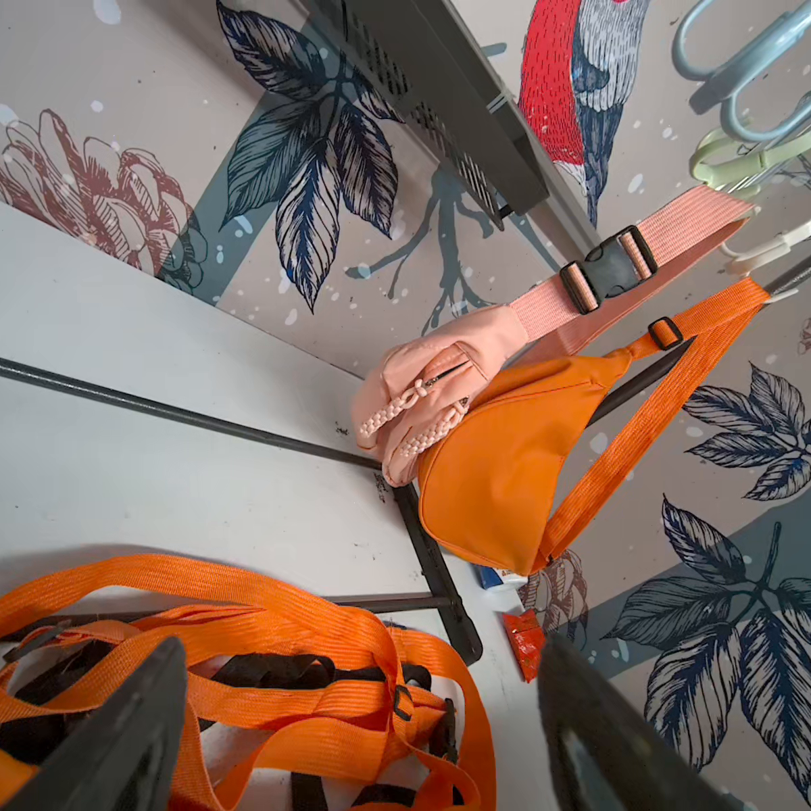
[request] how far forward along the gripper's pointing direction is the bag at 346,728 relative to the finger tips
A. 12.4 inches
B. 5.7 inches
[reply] B.
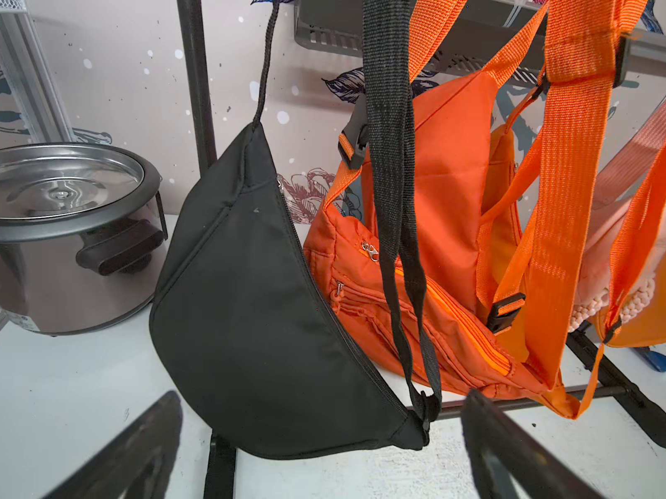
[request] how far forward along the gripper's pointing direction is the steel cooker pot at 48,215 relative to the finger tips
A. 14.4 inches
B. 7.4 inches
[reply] B.
